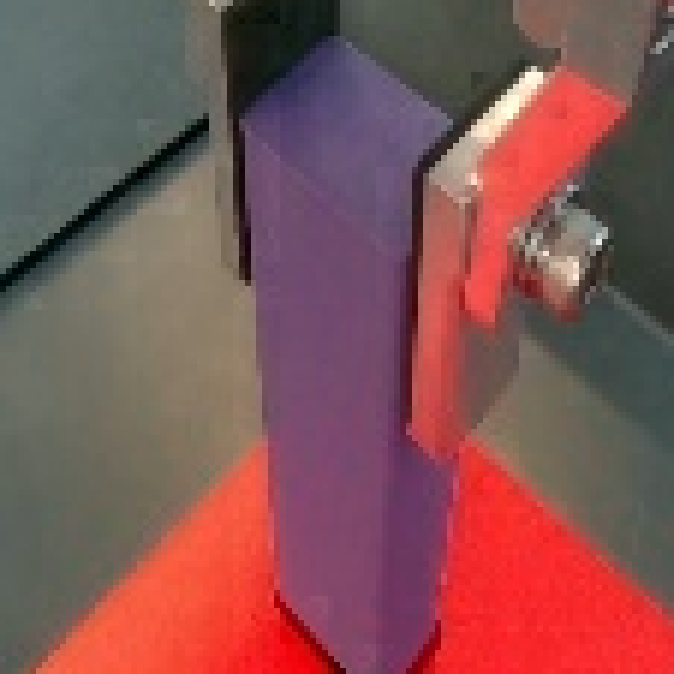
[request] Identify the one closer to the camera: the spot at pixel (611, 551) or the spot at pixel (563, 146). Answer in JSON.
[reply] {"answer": "spot at pixel (563, 146)"}
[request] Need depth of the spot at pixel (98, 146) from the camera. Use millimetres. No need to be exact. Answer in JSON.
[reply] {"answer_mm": 366}
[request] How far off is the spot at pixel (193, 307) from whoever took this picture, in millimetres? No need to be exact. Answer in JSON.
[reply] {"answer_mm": 336}
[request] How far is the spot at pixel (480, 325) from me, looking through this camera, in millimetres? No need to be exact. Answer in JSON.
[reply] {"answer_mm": 127}
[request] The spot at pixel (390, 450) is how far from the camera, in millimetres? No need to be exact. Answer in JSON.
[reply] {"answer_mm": 147}
